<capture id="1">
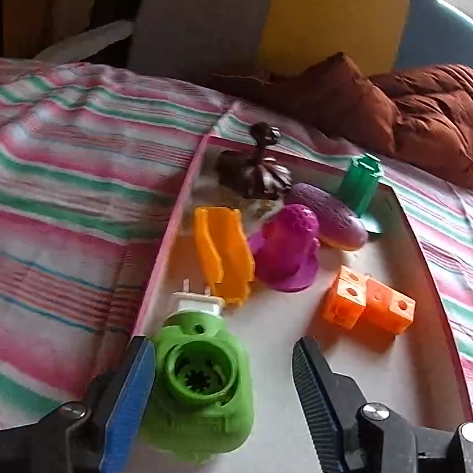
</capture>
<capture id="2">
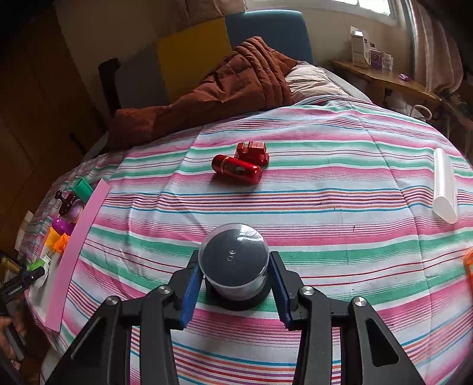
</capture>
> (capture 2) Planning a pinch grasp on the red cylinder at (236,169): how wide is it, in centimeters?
2.5
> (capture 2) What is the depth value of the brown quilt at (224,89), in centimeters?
35.9
